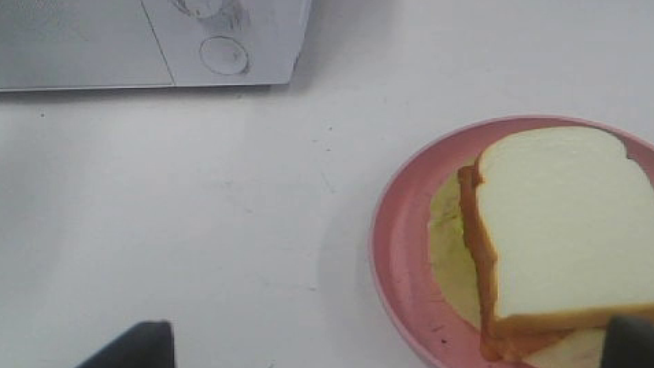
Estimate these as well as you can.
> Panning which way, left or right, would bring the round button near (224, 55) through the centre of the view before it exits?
left
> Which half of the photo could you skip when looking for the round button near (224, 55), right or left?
right
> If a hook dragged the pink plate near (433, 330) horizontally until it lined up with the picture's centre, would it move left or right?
left
